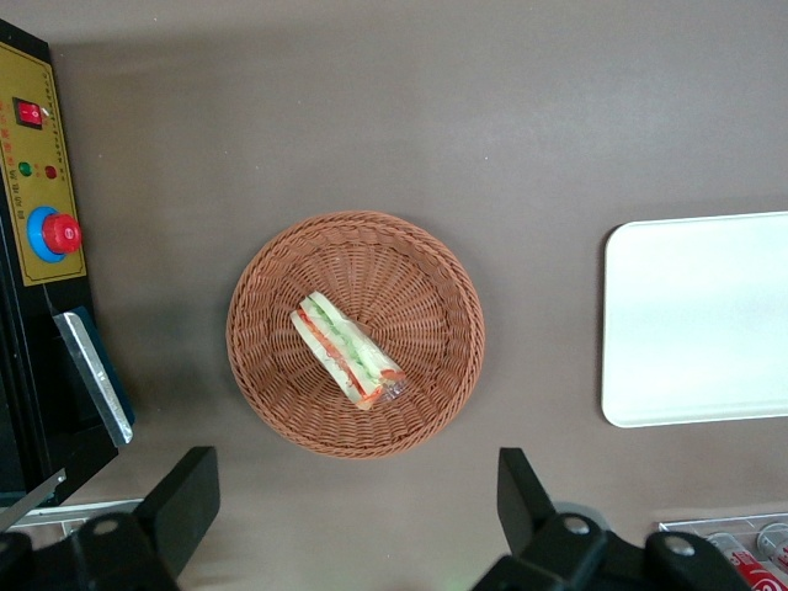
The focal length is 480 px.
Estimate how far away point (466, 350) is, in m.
0.56
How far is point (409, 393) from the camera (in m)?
0.60
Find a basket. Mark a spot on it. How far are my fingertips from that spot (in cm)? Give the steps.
Where the fingertips would meet: pixel (361, 454), depth: about 16.3 cm
Basket: pixel (431, 264), depth: about 54.2 cm
Ahead = object depth - fingertip depth = 54.2 - 16.3 = 37.9 cm
Right of the fingertips: about 5.1 cm
Down from the fingertips: about -9.5 cm
Total distance = sqrt(ahead^2 + right^2 + down^2) = sqrt(37.9^2 + 5.1^2 + (-9.5)^2) = 39.4 cm
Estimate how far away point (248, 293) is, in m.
0.54
